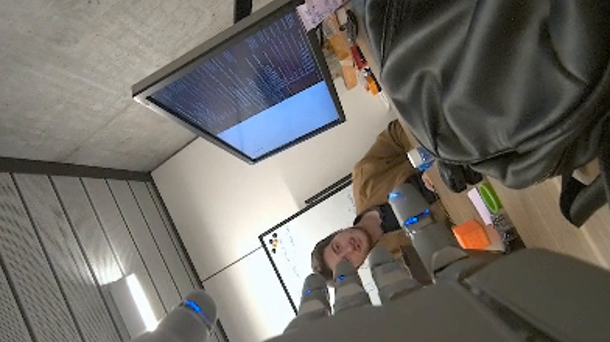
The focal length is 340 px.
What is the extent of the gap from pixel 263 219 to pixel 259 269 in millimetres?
336

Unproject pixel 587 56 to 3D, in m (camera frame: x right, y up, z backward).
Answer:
(0.096, 0.034, -0.133)

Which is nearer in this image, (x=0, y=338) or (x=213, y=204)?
(x=0, y=338)

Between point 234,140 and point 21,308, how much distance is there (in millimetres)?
1144

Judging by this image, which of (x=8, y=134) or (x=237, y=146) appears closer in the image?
(x=237, y=146)

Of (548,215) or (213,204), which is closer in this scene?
(548,215)

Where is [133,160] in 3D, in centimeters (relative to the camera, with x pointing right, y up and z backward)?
(-122.8, 6.0, -238.4)

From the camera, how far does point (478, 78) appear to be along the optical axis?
0.712 feet

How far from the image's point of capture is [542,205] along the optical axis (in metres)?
0.37

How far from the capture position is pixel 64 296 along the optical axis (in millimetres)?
1471

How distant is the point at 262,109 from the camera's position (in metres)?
0.96

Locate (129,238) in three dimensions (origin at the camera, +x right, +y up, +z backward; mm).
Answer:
(-1125, -399, -2085)

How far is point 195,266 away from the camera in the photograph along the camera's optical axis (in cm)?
254.1

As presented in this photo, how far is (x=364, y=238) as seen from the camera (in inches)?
56.51

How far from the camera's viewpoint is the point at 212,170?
2587 mm

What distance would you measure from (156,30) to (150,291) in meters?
1.36

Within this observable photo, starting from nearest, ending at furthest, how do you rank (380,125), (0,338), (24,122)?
(0,338), (24,122), (380,125)

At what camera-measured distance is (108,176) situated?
2.22 m

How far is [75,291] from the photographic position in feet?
5.03

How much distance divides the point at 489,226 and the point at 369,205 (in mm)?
734

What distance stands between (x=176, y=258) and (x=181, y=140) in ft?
2.65

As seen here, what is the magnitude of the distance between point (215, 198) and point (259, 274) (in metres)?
0.62

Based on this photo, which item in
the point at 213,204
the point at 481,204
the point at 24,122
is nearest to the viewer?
the point at 481,204
